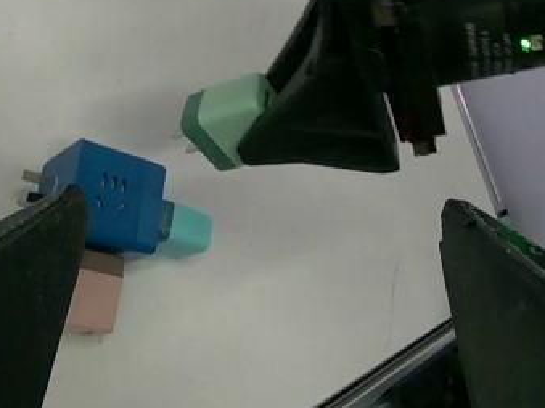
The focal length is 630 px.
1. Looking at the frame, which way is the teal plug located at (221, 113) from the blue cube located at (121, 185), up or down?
up
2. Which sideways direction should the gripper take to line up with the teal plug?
left
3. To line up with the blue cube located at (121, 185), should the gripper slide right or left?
left
